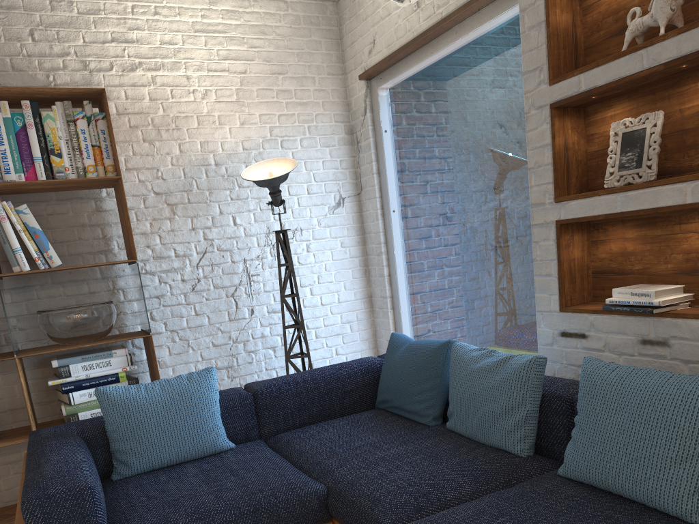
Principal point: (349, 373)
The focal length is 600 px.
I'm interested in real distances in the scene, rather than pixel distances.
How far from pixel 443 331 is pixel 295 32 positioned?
2.12 meters

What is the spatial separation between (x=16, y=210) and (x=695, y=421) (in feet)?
9.97

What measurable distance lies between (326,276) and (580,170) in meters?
2.02

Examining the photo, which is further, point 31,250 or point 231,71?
point 231,71

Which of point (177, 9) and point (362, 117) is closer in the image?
point (177, 9)

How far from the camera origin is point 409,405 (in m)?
2.81

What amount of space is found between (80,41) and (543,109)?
2535 millimetres

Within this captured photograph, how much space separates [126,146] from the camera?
3.43 meters

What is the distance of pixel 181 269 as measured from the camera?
144 inches

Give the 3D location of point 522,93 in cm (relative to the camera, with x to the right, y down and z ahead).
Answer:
(81, -130, 277)

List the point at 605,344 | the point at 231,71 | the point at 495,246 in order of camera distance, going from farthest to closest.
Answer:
1. the point at 231,71
2. the point at 495,246
3. the point at 605,344

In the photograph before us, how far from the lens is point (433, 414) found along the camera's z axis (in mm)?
2717

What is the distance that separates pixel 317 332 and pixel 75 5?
231 cm

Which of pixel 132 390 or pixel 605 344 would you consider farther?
pixel 132 390

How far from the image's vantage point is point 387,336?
417 centimetres

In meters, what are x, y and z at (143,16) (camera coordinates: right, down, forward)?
(-1.17, -2.03, 3.38)

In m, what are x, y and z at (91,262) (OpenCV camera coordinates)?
(-1.49, -0.64, 3.42)

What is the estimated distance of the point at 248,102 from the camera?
370 centimetres

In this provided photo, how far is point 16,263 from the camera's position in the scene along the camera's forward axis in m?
2.98

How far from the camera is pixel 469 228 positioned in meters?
3.30

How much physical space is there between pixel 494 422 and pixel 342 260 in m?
2.15

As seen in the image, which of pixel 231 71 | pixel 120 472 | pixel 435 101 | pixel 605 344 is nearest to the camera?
pixel 605 344

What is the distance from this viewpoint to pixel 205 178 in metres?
3.65
